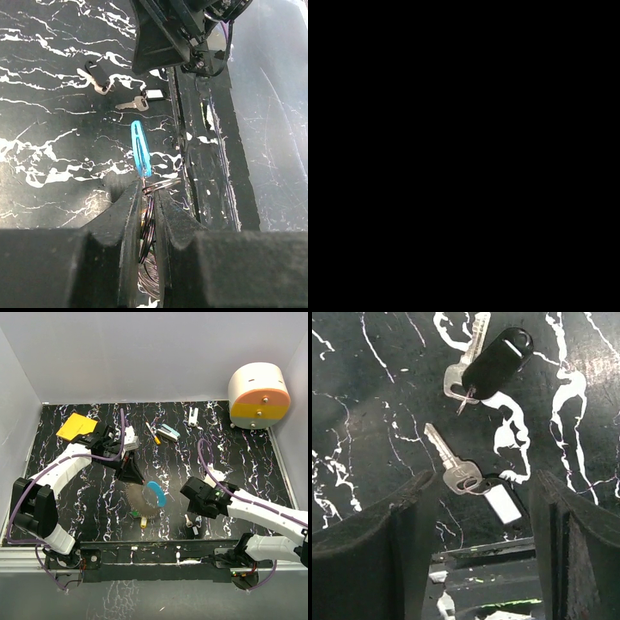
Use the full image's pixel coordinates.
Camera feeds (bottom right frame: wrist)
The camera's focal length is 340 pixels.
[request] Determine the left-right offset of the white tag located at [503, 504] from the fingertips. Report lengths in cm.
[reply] right: 1.6 cm
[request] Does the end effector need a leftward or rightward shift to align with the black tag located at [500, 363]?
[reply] right
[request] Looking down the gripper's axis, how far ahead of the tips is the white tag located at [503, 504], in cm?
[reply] 2.4 cm
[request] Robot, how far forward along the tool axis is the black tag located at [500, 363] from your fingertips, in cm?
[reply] 6.8 cm
